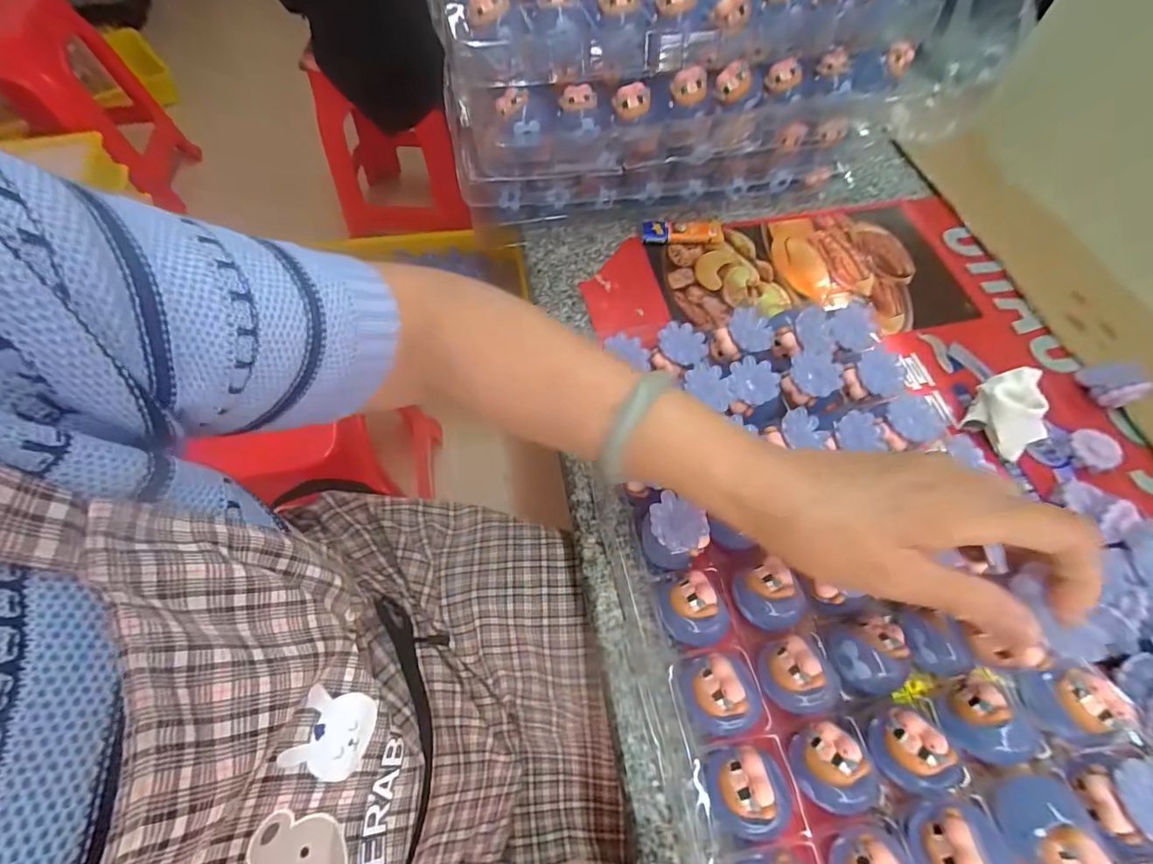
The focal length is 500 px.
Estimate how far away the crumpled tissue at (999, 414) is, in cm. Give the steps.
Endpoints: (1014, 368), (1014, 462)
Physical span ≈ 7.2 cm
Span in the image = 462 - 368 = 94 px
Distance = focal length * physical span / span in the image = 500 * 7.2 / 94 = 38.3 cm
